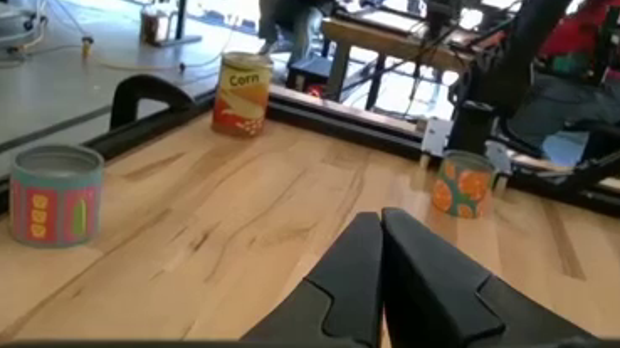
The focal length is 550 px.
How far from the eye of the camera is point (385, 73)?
320.3cm

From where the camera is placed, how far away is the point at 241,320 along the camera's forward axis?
0.378 m

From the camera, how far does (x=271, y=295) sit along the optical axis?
411mm

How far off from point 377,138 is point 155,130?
0.991 feet

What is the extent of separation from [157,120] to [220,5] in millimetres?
3804

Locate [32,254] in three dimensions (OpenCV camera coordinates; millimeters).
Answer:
(-197, 57, 396)

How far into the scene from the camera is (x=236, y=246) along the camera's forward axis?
46.2 centimetres

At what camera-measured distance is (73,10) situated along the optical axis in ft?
14.900

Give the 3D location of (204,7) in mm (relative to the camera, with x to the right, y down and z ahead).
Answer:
(-836, -1318, 4259)

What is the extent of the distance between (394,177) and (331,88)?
58.57 inches

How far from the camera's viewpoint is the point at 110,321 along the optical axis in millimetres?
351

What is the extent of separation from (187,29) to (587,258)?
4.185m

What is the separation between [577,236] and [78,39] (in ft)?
13.859

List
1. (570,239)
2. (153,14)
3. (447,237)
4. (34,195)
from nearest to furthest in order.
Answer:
(34,195) → (447,237) → (570,239) → (153,14)

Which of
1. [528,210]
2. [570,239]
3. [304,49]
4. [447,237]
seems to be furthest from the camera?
[304,49]

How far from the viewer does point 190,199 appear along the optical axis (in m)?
0.520

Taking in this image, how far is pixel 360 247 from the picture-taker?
8.7cm

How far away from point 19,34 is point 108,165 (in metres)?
3.659

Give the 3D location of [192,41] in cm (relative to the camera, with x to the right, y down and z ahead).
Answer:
(-94.7, -107.5, 437.0)

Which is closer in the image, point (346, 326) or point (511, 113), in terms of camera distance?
point (346, 326)

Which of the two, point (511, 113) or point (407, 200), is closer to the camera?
point (407, 200)

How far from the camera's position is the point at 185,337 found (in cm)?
35.2

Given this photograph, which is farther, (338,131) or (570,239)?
(338,131)
